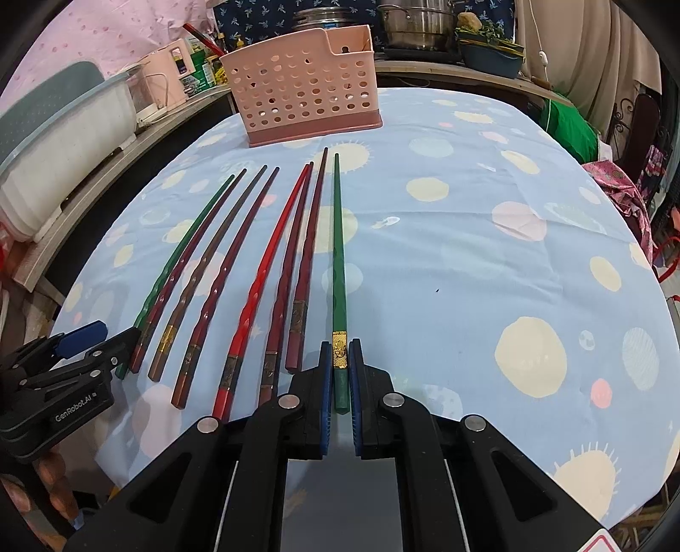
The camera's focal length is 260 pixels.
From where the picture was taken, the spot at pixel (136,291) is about 181 millimeters away.
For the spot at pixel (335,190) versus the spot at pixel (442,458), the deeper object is the spot at pixel (335,190).
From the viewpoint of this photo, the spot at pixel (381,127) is 285 millimeters away.
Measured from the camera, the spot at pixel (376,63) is 595 millimeters away.
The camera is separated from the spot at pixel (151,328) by 155 millimeters.
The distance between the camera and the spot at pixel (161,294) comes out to 173 millimeters.
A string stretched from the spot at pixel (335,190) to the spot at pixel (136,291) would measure 197 millimeters.
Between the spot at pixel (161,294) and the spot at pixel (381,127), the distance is 302 millimeters.
